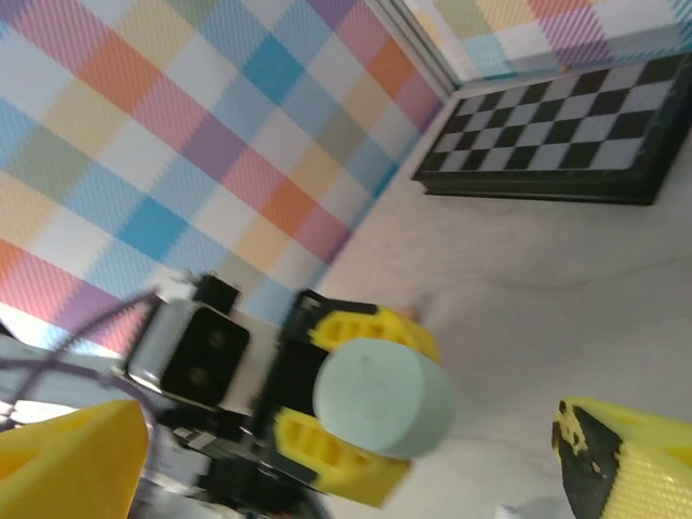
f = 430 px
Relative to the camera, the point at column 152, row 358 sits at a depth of 18 cm.
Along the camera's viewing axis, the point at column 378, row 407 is 15 cm out.
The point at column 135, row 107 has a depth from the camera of 67 cm.
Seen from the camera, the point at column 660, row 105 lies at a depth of 45 cm.
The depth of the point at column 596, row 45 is 62 cm.
